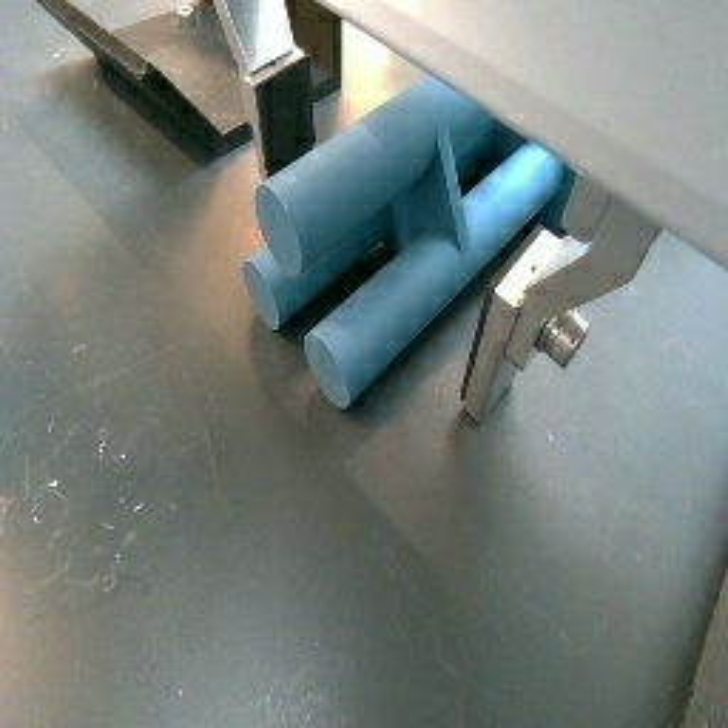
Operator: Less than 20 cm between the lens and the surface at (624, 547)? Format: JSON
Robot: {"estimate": true}
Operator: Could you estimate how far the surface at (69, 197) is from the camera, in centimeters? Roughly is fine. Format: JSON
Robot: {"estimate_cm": 18}
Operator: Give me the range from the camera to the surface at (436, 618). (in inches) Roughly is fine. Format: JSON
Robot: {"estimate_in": 4}
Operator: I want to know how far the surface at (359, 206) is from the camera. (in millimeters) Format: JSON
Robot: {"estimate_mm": 113}
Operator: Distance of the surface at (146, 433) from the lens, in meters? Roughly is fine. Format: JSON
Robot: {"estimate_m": 0.12}
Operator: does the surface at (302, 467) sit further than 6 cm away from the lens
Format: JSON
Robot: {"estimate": true}
